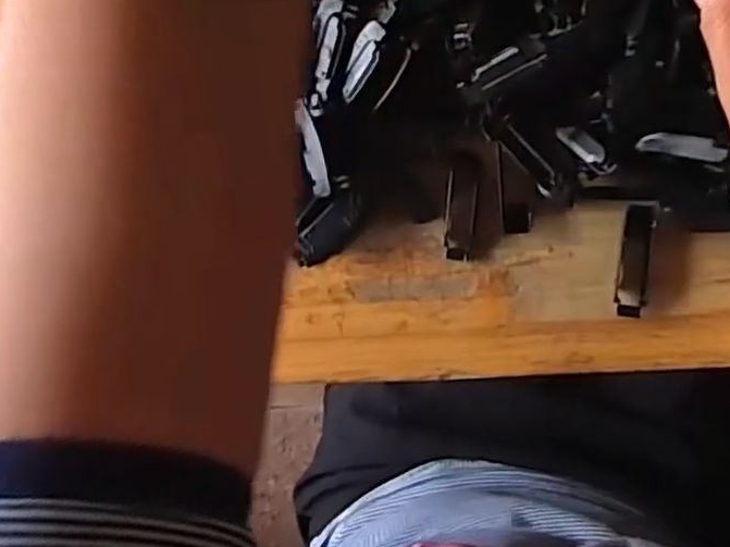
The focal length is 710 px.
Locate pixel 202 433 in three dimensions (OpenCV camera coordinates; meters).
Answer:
(-0.038, 0.038, 0.179)

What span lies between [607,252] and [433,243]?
9.1 centimetres

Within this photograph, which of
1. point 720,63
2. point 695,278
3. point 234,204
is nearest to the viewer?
point 234,204

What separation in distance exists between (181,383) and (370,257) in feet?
0.700

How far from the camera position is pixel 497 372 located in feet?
1.216

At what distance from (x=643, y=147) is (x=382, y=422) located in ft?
0.948

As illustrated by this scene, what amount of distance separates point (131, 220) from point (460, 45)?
0.213m

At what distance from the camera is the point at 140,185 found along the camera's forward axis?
165mm

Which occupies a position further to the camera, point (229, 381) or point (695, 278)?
point (695, 278)

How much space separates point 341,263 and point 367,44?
114 millimetres

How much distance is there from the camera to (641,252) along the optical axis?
350 millimetres

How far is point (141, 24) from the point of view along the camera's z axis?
0.161 metres

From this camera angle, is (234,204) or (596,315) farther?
(596,315)

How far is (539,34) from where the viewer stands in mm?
324

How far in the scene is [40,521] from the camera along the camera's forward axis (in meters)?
0.144

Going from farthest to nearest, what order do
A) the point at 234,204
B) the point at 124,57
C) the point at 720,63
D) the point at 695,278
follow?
the point at 695,278 → the point at 720,63 → the point at 234,204 → the point at 124,57

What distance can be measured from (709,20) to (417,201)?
16.4 cm

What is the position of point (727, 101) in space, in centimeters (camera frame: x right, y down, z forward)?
(15.0, -7.2, 27.8)

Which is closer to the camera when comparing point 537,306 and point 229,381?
point 229,381

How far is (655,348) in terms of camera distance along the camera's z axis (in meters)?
0.357

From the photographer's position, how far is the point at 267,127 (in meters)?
0.191

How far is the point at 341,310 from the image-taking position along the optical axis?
38.4 centimetres

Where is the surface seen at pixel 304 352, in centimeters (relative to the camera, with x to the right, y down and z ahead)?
(-3.1, 4.2, 38.3)
